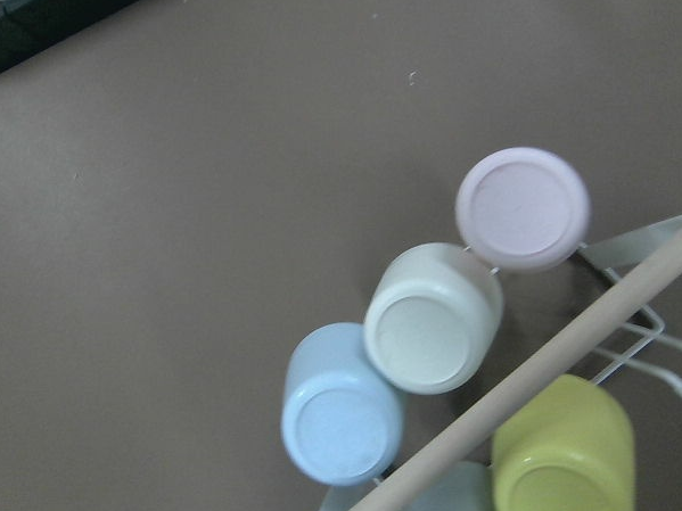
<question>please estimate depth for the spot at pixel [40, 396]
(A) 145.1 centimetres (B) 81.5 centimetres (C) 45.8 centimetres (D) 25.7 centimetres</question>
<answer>(C) 45.8 centimetres</answer>
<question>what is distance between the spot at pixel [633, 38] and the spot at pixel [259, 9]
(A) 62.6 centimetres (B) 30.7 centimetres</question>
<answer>(B) 30.7 centimetres</answer>
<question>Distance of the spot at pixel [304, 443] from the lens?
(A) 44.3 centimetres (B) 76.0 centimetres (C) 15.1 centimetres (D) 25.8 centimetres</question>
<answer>(D) 25.8 centimetres</answer>
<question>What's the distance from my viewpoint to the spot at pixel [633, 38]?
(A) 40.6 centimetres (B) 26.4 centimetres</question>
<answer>(A) 40.6 centimetres</answer>
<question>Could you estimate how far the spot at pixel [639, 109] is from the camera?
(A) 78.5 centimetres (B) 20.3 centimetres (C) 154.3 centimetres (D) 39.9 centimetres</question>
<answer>(D) 39.9 centimetres</answer>
